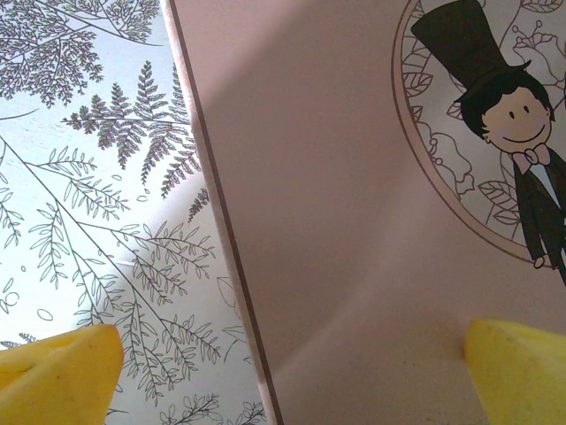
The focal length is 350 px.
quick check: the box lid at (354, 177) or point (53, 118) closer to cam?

The box lid at (354, 177), I think.

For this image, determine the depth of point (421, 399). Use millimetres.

Point (421, 399) sits about 105 mm away.

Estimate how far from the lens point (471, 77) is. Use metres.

It's about 0.120 m away.

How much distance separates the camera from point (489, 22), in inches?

Its depth is about 4.8 in.

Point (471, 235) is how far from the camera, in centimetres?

Maybe 11.4 cm.

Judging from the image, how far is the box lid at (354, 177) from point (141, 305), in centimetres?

11.9 cm

